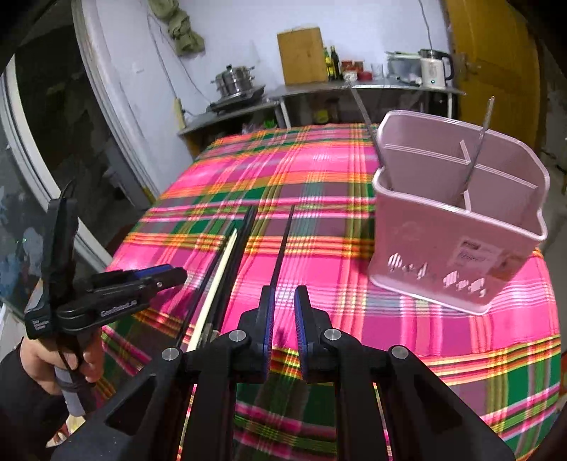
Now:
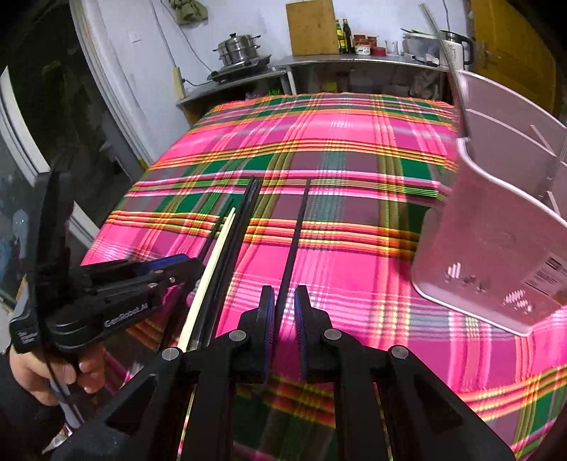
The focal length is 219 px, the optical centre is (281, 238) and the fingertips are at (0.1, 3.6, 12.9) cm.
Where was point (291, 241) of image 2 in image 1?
[279, 251]
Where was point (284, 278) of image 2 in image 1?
[272, 279]
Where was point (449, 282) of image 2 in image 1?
[393, 272]
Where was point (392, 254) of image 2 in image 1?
[353, 256]
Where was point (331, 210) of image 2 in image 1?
[309, 228]
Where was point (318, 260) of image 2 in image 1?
[298, 264]
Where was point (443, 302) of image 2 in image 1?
[395, 289]
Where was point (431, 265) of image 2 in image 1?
[377, 260]
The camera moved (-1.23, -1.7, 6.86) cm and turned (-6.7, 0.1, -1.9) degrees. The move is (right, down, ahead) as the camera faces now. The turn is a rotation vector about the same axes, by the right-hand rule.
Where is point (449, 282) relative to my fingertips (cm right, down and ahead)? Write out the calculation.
In image 1: (393, 272)
Lens distortion: too large to triangulate
Estimated depth ≈ 11.3 cm
Right of the camera ≈ 11.3 cm
Down from the camera ≈ 3.0 cm
Offset = (right, down, depth) - fingertips = (11.3, 3.0, 11.3) - (0.1, 3.6, 12.9) = (11.2, -0.6, -1.6) cm
Between the fingers? no
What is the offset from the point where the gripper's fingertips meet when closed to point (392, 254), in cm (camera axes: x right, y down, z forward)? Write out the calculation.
In image 1: (353, 256)
Lens distortion: too large to triangulate
Estimated depth ≈ 16.1 cm
Right of the camera ≈ 9.0 cm
Down from the camera ≈ 1.3 cm
Offset = (right, down, depth) - fingertips = (9.0, 1.3, 16.1) - (0.1, 3.6, 12.9) = (8.9, -2.3, 3.2) cm
Between the fingers? no
